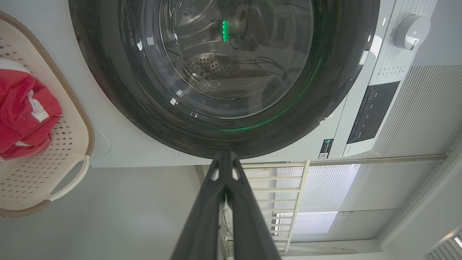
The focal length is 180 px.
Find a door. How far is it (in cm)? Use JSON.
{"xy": [223, 119], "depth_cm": 37.8}
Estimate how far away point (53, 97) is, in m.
0.32
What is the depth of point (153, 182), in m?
0.90
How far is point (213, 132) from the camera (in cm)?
38.2
